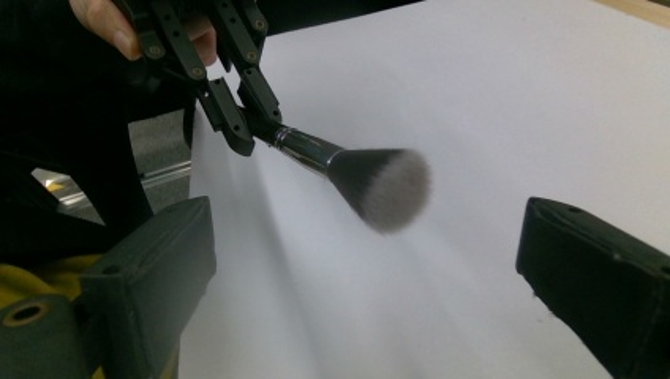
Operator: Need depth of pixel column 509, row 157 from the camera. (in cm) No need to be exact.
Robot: 26 cm.
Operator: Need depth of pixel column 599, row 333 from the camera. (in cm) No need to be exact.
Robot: 7 cm.
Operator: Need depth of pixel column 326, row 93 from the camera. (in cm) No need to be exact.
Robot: 36 cm.
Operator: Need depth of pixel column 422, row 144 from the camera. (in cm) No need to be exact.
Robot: 29 cm.
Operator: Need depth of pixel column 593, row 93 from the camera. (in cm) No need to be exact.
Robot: 30 cm.
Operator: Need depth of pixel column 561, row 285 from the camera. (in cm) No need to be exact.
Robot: 8 cm.
